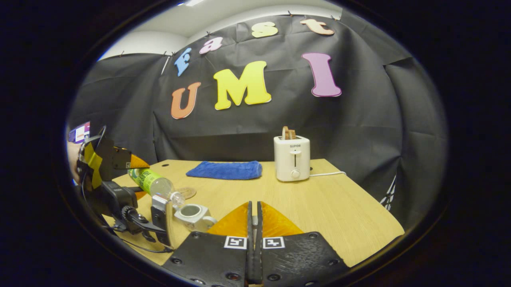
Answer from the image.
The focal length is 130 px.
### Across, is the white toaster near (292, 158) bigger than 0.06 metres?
Yes.

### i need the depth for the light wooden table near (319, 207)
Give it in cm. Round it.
Approximately 25 centimetres.

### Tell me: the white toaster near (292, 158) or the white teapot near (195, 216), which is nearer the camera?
The white teapot.

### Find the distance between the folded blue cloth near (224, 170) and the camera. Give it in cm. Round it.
Approximately 56 centimetres.

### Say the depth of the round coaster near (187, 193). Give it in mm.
Approximately 357 millimetres.

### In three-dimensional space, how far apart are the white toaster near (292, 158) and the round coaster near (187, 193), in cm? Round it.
Approximately 38 centimetres.

